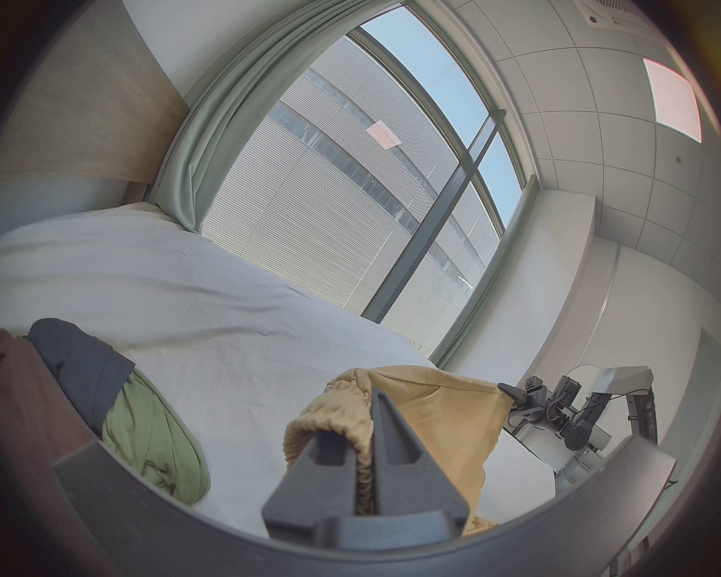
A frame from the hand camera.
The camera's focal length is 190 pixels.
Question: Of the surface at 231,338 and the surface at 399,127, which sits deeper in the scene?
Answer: surface at 399,127

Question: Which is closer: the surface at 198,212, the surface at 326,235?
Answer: surface at 198,212

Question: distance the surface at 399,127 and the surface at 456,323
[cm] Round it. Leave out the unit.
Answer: 183

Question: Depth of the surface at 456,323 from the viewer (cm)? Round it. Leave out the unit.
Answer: 189

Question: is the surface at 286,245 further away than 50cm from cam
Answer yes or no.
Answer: Yes

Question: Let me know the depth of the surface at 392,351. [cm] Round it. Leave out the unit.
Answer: 101

